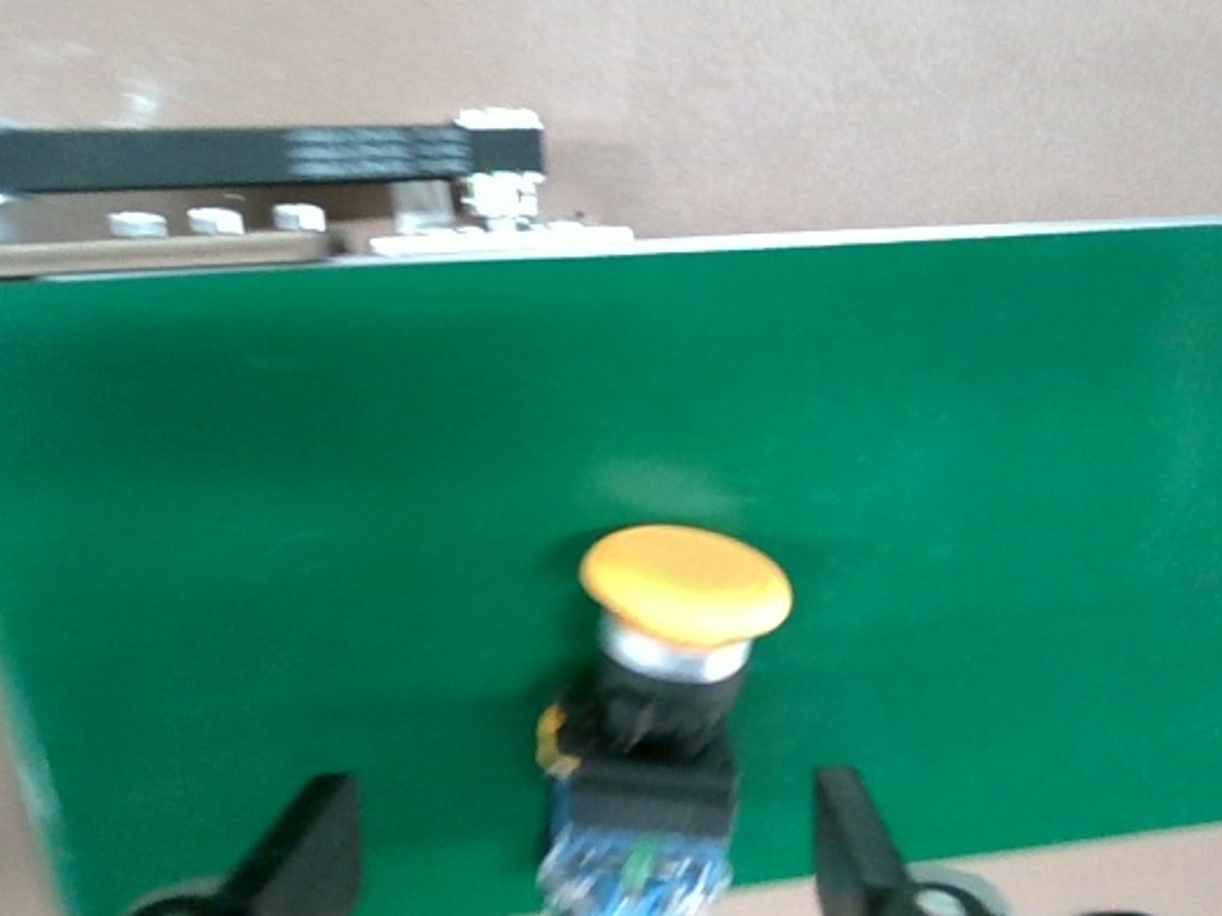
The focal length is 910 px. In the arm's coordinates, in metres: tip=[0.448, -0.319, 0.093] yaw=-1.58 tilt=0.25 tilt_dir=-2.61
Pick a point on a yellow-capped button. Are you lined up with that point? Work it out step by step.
Yellow-capped button: at (674, 706)
Where the gripper would land: (582, 751)
Gap right in the image ~ 0.018 m
Gap up in the image ~ 0.008 m
Image right, in the arm's axes = (cos(yaw), sin(yaw)) = (cos(-1.58), sin(-1.58)) = (-0.009, -1.000)
Image up, in the arm's axes = (-sin(yaw), cos(yaw)) = (1.000, -0.009)
Move = gap right * image right + gap up * image up = 0.018 * (-0.009, -1.000) + 0.008 * (1.000, -0.009) = (0.008, -0.018) m
Target = tip + move = (0.448, -0.319) + (0.008, -0.018) = (0.456, -0.337) m
Distance to move = sqrt(0.008**2 + (-0.018)**2) = 0.01970 m
Lined up (within 0.02 m)? 0.01970 < 0.02, so yes
